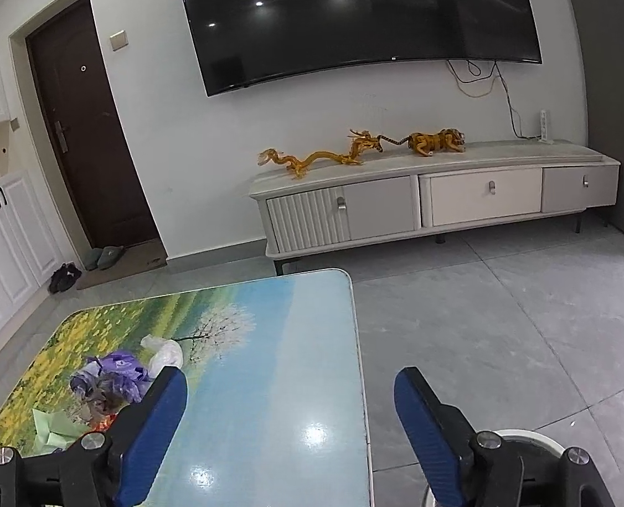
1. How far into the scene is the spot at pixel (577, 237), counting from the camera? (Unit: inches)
Maybe 51.5 in.
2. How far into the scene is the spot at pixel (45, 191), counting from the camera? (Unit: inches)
Maybe 74.3 in.
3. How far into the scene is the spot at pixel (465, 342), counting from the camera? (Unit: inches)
Maybe 36.8 in.
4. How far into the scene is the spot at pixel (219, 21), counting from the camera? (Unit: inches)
Maybe 44.6 in.
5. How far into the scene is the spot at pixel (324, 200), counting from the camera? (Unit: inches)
Maybe 50.0 in.
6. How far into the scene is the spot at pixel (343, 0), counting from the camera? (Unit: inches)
Maybe 43.9 in.
